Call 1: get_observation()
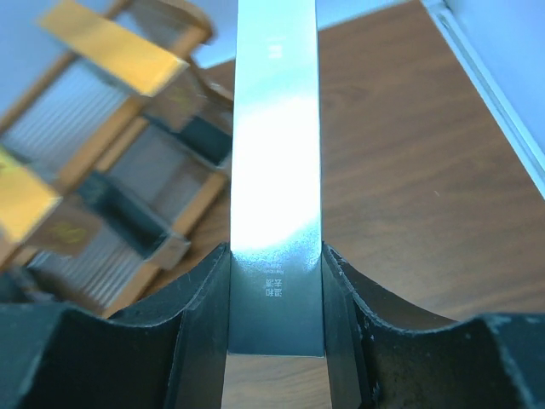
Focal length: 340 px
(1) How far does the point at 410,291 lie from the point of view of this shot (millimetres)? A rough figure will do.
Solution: Close to 354 mm.
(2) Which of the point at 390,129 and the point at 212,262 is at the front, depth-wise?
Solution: The point at 212,262 is closer.
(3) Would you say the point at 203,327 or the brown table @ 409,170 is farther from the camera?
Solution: Farther: the brown table @ 409,170
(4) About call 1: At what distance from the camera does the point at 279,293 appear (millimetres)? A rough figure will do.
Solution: Approximately 131 mm.
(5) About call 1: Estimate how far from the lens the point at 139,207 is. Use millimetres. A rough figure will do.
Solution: Approximately 375 mm.
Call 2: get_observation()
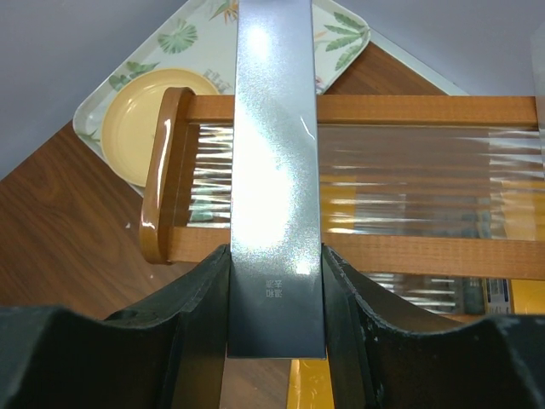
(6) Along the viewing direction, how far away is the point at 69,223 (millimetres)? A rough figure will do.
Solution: Looks like 513 mm.
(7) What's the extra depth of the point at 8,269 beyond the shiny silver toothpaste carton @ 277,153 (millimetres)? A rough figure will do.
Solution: 357 mm behind.
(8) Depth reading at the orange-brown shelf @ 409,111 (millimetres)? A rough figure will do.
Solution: I'd say 194 mm.
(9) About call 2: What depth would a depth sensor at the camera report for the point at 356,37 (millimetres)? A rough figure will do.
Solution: Depth: 549 mm.
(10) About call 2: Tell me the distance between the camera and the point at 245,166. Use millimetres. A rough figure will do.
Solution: It's roughly 144 mm from the lens.
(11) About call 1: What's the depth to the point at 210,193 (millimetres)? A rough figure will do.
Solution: The depth is 420 mm.
